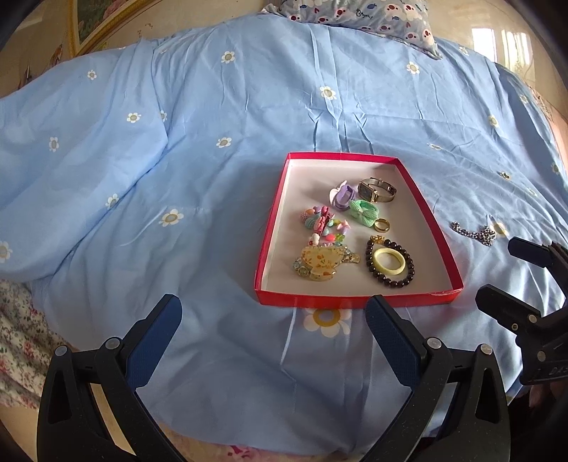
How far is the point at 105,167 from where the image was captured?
0.44 meters

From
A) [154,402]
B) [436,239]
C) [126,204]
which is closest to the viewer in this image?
[154,402]

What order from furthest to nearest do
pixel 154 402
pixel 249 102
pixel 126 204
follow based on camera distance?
pixel 249 102
pixel 126 204
pixel 154 402

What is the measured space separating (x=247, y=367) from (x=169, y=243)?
0.23 meters

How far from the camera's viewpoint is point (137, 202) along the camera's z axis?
1.457ft

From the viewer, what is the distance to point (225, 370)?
0.18m

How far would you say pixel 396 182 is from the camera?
330 millimetres

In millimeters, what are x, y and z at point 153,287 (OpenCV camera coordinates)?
(-169, 75, 268)

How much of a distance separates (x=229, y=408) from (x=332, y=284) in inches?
6.38

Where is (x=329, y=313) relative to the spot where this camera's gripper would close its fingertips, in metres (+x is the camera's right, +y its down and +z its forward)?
(0.053, 0.040, 0.063)

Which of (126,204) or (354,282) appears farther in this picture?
(126,204)

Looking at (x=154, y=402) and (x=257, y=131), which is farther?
(x=257, y=131)

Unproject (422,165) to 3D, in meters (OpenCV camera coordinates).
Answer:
(0.313, -0.143, 0.366)

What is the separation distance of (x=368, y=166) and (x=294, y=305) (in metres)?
0.30

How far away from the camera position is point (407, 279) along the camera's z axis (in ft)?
0.65

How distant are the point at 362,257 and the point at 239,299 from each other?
0.482 feet

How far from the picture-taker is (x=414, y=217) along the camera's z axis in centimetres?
26.5

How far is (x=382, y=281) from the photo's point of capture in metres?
0.20

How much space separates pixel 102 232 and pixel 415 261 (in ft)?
1.86

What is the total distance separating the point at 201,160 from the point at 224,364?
498 millimetres

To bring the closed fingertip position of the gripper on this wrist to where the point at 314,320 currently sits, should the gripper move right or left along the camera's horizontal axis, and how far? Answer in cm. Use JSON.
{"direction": "right", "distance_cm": 3.9}

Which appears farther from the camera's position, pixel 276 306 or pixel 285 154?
pixel 285 154

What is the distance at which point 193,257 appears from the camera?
0.30 m

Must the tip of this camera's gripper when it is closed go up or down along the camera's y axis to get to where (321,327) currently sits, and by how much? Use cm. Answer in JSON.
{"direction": "down", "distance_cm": 5.1}

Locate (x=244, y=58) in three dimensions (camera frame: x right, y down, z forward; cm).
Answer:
(-8.7, -52.6, 50.0)

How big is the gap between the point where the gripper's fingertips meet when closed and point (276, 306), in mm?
91

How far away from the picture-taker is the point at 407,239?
0.792 ft
